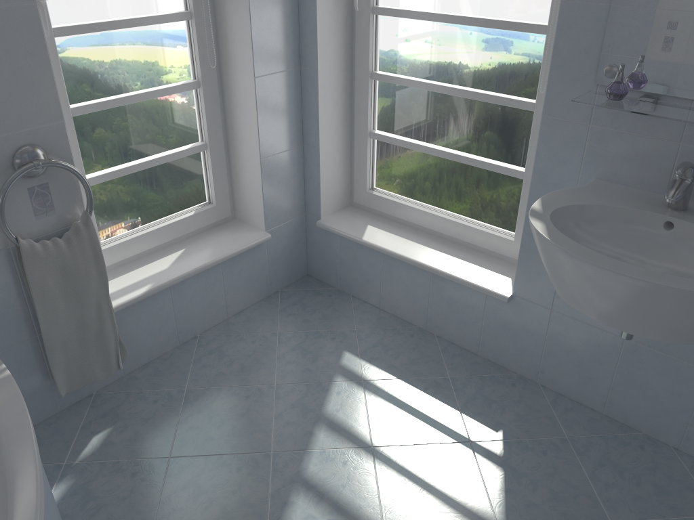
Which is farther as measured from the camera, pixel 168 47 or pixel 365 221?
pixel 365 221

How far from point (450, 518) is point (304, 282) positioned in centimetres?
142

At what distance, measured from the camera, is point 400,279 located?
2567 mm

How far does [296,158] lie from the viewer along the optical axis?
8.68 feet

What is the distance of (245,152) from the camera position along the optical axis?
2.53 metres

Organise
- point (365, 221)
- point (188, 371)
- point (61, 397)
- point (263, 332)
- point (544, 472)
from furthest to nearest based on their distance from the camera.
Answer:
point (365, 221), point (263, 332), point (188, 371), point (61, 397), point (544, 472)

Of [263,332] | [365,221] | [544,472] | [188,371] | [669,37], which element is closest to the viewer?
[669,37]

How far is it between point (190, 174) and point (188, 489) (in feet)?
4.10

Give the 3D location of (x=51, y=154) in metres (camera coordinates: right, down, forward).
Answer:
(-0.90, -0.32, 1.83)

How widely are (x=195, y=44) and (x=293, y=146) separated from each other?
57 cm

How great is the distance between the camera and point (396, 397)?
87.2 inches

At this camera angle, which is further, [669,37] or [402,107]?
[402,107]

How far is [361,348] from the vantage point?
8.10ft

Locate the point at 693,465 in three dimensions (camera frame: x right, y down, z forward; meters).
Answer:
(1.12, 0.66, 1.94)

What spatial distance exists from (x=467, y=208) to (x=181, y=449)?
4.64 feet

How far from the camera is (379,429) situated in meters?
2.08

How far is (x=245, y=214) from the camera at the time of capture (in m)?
2.70

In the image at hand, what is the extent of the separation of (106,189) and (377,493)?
1438mm

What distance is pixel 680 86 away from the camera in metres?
1.59

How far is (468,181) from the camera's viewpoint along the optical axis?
2.40 m

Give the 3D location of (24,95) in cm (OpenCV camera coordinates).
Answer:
(-92, -47, 171)

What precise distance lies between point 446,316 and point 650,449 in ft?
2.81

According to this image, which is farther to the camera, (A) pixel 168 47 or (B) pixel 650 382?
(A) pixel 168 47
